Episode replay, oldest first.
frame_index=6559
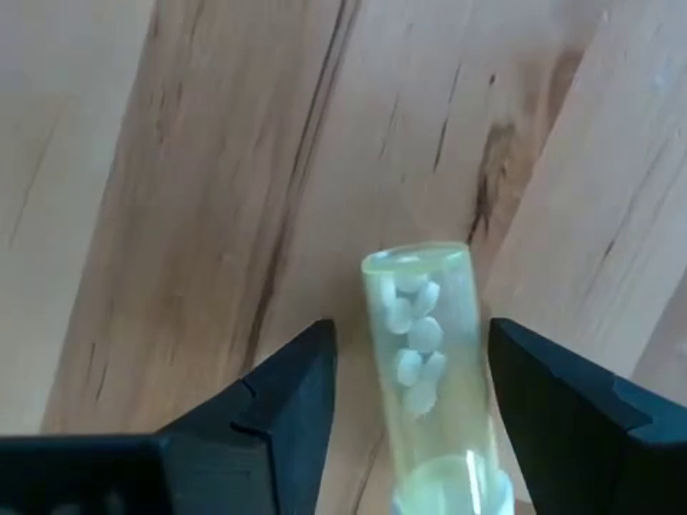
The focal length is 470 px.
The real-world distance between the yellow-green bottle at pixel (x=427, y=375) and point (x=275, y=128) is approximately 6.3 cm.
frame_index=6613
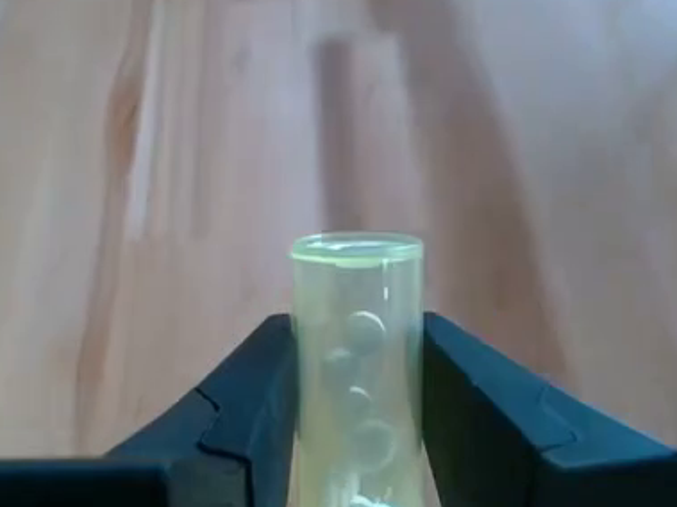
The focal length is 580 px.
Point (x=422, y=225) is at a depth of 24.8 cm.
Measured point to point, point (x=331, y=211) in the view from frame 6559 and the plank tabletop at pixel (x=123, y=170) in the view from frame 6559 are 4.6 cm apart.
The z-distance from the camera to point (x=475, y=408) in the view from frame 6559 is 10.6 cm.
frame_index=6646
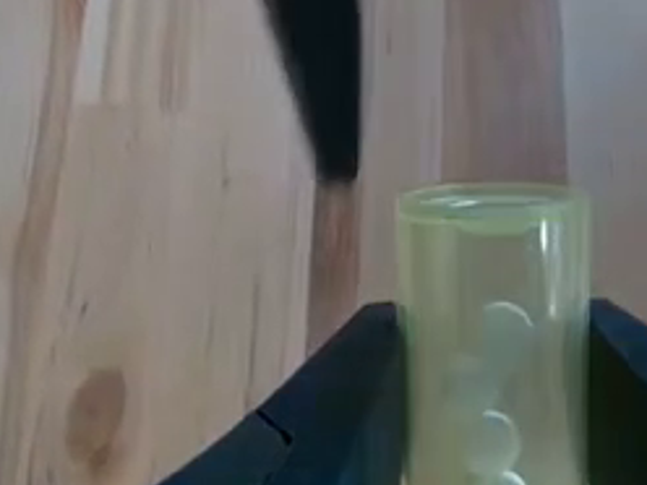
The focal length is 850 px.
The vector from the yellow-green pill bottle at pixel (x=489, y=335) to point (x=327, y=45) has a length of 3.7 cm.
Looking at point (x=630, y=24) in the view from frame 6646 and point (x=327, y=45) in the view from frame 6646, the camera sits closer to point (x=327, y=45) in the view from frame 6646.
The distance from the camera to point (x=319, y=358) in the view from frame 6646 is 8.8 cm.
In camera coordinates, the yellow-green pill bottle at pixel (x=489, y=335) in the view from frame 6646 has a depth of 9.5 cm.
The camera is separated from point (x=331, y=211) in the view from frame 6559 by 10.3 cm.
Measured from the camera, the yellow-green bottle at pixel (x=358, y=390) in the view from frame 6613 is 9.6 cm away.
